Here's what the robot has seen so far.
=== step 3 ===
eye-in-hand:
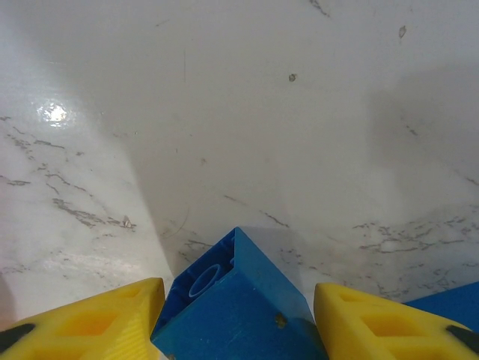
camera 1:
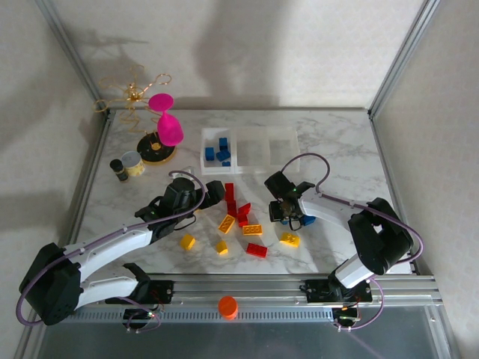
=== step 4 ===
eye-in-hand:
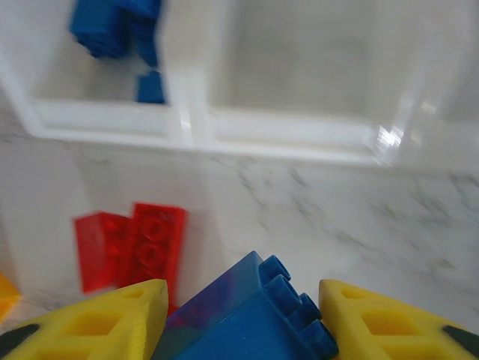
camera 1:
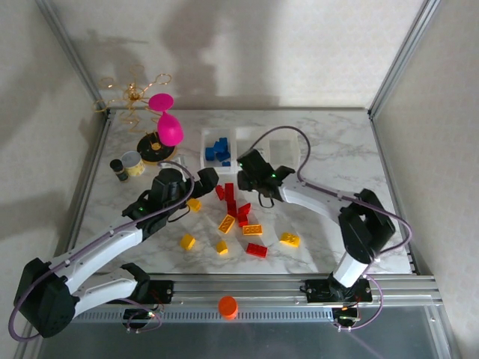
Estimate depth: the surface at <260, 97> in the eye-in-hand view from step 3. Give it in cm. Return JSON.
{"value_cm": 9.6}
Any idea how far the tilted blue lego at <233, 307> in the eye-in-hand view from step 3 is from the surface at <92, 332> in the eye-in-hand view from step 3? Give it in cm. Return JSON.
{"value_cm": 3.5}
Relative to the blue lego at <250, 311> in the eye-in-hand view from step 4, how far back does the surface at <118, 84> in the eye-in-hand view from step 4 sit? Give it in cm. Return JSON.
{"value_cm": 16.8}
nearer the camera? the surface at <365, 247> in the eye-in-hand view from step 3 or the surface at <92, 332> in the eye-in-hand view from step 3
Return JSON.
{"value": "surface at <92, 332> in the eye-in-hand view from step 3"}
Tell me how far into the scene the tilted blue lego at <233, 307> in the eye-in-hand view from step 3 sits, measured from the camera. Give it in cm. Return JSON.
{"value_cm": 7.6}
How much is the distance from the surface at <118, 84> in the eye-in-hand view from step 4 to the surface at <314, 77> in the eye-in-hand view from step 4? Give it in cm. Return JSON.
{"value_cm": 15.4}
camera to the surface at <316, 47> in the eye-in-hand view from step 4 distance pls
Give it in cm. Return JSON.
{"value_cm": 21.7}
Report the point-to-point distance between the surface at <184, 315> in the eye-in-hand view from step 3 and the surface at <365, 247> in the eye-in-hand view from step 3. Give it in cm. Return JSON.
{"value_cm": 6.7}
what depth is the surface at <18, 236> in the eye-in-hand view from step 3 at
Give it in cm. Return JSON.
{"value_cm": 10.5}
